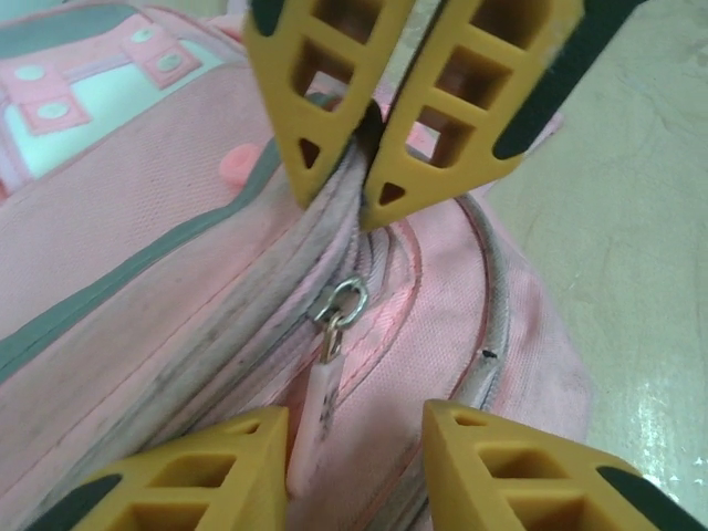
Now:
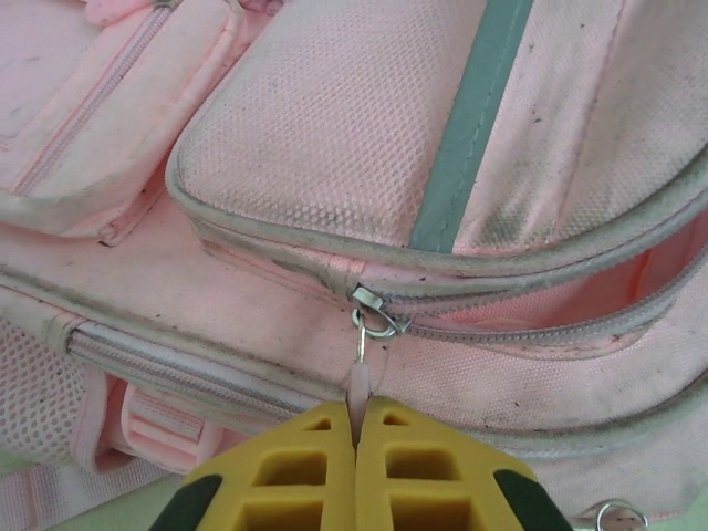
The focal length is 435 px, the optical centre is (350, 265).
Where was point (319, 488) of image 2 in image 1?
on the gripper
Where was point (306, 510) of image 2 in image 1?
on the gripper
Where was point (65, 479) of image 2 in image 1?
out of view
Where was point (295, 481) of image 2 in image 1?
on the gripper
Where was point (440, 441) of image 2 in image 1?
on the gripper
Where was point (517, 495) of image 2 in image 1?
on the gripper
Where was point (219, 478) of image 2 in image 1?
on the gripper
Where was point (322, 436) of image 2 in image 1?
on the gripper
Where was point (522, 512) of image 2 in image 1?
on the gripper
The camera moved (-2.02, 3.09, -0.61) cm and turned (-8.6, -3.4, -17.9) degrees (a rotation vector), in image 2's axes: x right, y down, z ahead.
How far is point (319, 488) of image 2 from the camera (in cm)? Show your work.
In image 1: it moves with the camera, so can't triangulate
Depth ≈ 6.0 cm
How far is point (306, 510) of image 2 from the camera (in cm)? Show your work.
In image 1: it moves with the camera, so can't triangulate
Depth ≈ 6.0 cm
